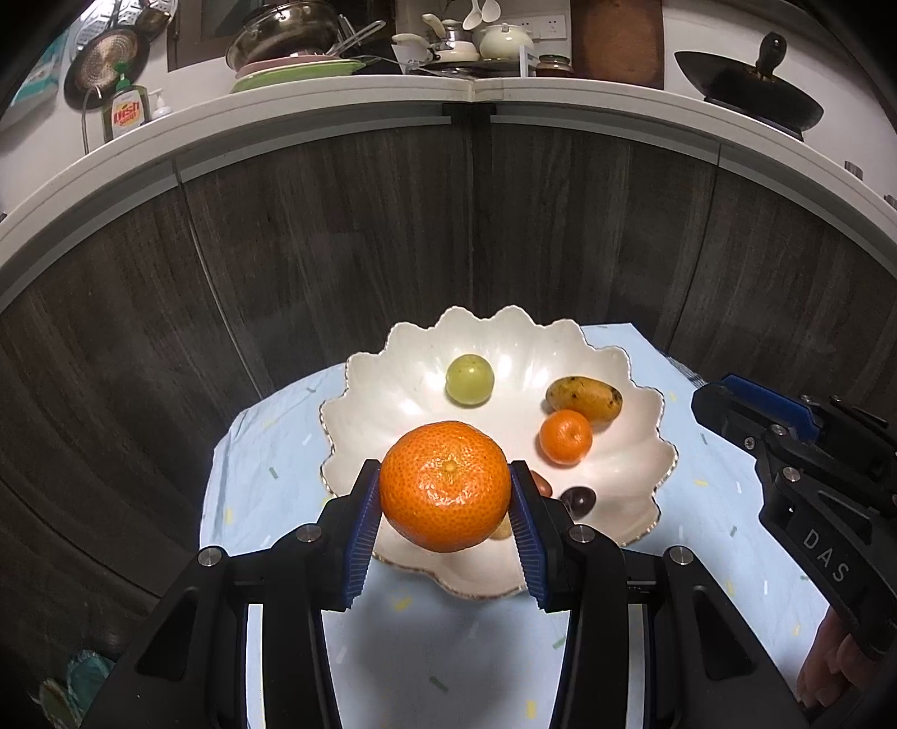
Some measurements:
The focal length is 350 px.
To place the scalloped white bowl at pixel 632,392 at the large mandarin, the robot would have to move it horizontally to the left in the image.
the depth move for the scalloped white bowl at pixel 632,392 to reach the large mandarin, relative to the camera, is closer
